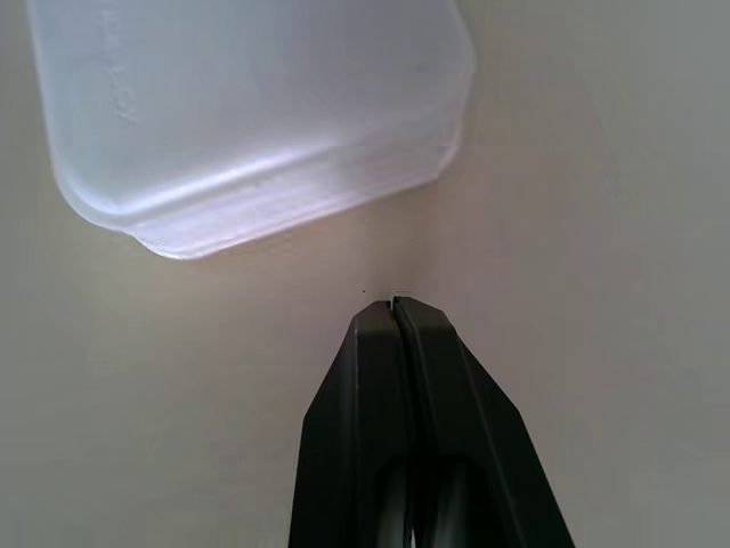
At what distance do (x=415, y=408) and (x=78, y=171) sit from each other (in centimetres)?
7.6

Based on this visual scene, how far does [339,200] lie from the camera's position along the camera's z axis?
108mm

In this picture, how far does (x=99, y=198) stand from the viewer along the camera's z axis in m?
0.084

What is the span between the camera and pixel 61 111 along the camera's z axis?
8.9 cm

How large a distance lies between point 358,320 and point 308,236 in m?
0.036

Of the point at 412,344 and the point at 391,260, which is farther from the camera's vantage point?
the point at 391,260

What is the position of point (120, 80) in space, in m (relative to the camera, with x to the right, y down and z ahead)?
(-0.047, -0.039, 0.089)

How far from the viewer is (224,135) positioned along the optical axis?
3.28 inches

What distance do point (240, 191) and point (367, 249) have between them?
0.033 meters

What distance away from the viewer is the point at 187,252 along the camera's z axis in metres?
0.109

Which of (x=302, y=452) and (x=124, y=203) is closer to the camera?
(x=302, y=452)

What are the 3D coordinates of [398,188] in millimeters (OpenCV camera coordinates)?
(10, -21, 109)

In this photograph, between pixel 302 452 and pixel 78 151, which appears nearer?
pixel 302 452

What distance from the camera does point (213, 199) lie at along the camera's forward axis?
0.087 meters

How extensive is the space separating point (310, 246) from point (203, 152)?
0.112 feet

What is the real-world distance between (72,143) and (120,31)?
0.027 metres

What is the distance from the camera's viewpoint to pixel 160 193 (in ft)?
0.272

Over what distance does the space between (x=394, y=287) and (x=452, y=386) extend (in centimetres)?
4.4

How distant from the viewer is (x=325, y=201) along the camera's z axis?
0.350 ft

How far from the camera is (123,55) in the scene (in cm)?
9.0

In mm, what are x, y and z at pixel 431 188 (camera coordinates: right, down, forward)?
(18, -21, 109)
